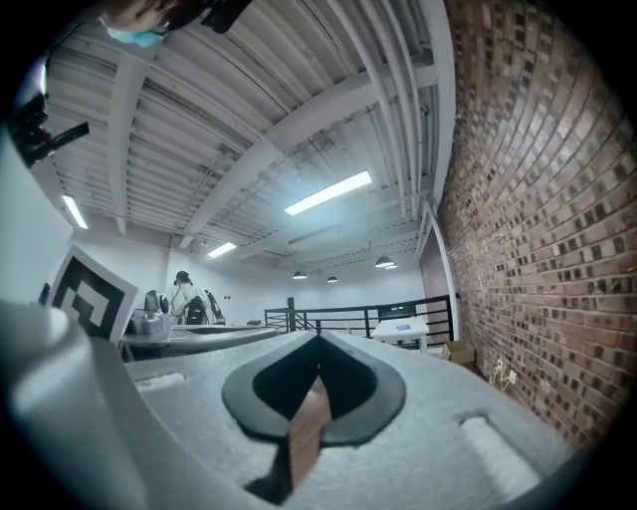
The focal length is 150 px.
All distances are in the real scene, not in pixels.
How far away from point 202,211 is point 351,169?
2567 millimetres

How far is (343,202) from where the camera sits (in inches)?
113.98

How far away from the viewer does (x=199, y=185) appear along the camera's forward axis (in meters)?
1.906

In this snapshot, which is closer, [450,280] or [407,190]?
[450,280]

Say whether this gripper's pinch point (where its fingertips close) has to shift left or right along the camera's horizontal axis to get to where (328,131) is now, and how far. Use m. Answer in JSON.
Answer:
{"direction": "right", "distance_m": 0.111}

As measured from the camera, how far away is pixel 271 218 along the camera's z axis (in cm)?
327.1

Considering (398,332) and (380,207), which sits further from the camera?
(380,207)

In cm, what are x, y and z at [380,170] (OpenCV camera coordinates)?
(96.1, -136.8, 210.8)

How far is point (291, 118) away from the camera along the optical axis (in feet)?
3.822

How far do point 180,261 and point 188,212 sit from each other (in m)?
1.656

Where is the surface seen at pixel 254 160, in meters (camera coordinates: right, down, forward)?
(-0.709, -1.041, 1.395)

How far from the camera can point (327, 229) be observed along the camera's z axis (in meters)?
3.506

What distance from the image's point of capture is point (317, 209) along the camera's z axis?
3.098 meters

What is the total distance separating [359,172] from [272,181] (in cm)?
142.2

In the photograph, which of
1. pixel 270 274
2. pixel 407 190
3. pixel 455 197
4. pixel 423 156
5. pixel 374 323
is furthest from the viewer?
pixel 374 323

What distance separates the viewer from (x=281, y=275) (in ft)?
20.714

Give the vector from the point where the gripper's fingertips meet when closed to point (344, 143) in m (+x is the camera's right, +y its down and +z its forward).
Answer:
(0.320, -1.479, 1.523)

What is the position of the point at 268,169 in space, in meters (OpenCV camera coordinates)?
(-0.740, -1.251, 1.926)

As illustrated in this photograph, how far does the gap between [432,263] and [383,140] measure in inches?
134.30

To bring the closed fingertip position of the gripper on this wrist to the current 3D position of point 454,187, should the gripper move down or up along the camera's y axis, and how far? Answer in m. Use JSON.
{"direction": "up", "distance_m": 0.826}

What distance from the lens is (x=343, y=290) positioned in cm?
723.2

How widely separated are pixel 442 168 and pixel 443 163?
0.296ft

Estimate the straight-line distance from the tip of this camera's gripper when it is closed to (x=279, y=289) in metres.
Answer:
6.423

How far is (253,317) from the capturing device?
4930 millimetres

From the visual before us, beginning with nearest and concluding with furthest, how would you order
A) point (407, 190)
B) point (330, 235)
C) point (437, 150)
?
point (437, 150)
point (407, 190)
point (330, 235)

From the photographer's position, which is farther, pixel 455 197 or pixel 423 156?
pixel 423 156

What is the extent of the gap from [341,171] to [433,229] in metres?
2.257
